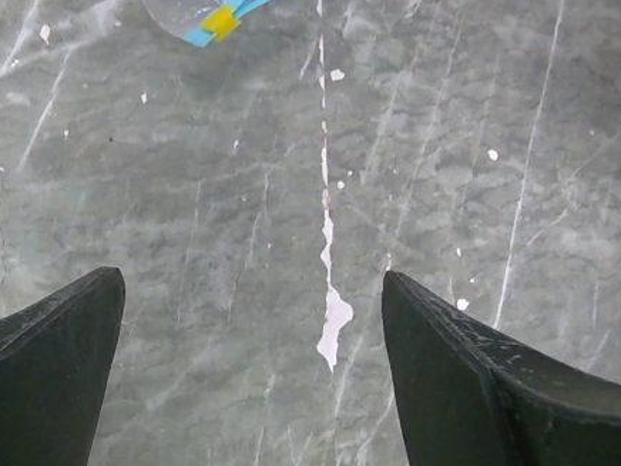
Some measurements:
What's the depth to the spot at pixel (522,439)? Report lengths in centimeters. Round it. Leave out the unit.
8
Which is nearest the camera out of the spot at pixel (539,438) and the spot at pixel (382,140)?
spot at pixel (539,438)
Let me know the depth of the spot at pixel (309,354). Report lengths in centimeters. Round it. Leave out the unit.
26
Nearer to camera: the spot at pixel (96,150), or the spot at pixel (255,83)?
spot at pixel (96,150)
